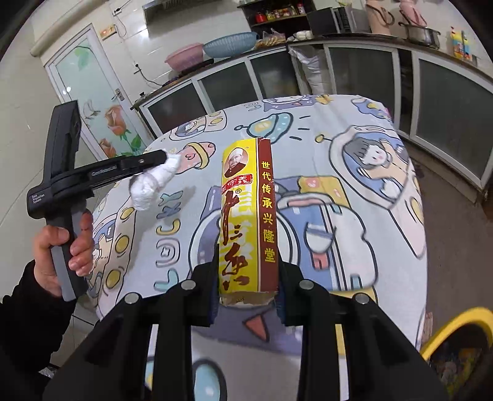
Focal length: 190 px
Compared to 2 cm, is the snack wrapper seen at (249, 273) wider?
yes
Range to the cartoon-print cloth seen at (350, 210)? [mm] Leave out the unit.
232
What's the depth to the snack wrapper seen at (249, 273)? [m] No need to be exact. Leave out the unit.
0.08
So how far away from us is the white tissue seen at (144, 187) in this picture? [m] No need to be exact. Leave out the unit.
0.19
